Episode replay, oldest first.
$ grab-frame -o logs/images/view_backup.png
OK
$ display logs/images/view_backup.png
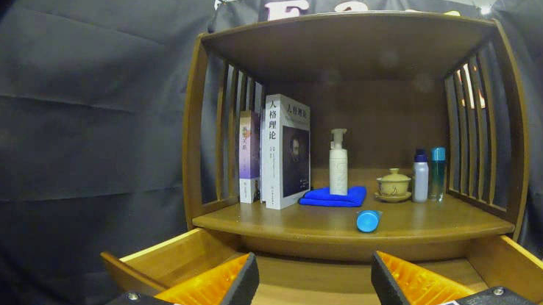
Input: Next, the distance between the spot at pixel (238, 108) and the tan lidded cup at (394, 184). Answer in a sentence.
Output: The actual distance between the spot at pixel (238, 108) and the tan lidded cup at (394, 184) is close to 0.416 metres.
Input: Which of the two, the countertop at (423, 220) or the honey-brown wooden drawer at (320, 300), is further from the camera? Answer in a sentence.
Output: For the countertop at (423, 220) versus the honey-brown wooden drawer at (320, 300), the deeper object is the countertop.
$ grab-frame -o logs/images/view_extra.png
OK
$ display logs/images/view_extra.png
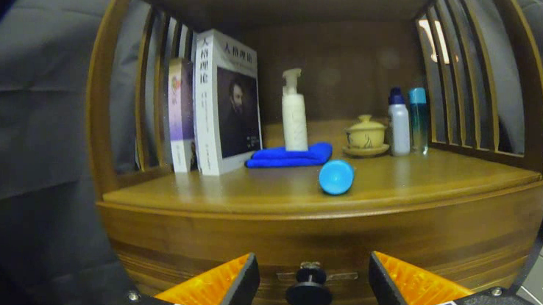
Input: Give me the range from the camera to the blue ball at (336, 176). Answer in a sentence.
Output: From the lens, the blue ball at (336, 176) is about 0.209 metres away.
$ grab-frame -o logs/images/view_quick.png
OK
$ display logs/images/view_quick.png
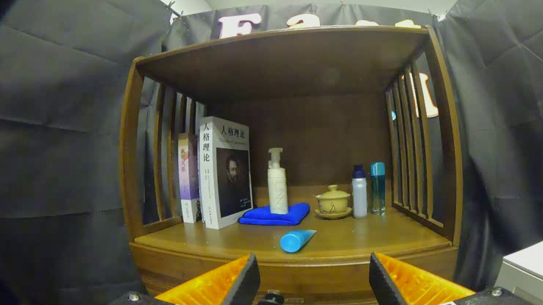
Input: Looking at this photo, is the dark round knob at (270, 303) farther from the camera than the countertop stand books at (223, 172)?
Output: no
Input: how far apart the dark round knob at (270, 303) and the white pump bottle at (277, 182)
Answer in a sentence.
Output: Taking depth into account, the dark round knob at (270, 303) and the white pump bottle at (277, 182) are 0.348 metres apart.
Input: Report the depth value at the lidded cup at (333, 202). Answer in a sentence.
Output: The camera is separated from the lidded cup at (333, 202) by 0.513 metres.
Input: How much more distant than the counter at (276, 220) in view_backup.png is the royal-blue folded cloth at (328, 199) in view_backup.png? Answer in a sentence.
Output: The distance from the camera to the royal-blue folded cloth at (328, 199) in view_backup.png exceeds that to the counter at (276, 220) in view_backup.png by 0.100 metres.
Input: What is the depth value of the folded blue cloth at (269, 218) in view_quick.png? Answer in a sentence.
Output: The folded blue cloth at (269, 218) in view_quick.png has a depth from the camera of 0.514 metres.
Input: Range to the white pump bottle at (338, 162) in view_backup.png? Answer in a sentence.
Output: The white pump bottle at (338, 162) in view_backup.png sits 0.550 metres from the camera.
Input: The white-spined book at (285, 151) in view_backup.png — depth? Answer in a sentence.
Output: The z-distance from the camera to the white-spined book at (285, 151) in view_backup.png is 0.516 metres.
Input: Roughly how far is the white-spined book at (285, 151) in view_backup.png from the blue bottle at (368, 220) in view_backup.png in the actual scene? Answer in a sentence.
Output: The estimated distance from the blue bottle at (368, 220) in view_backup.png to the white-spined book at (285, 151) in view_backup.png is 0.259 metres.
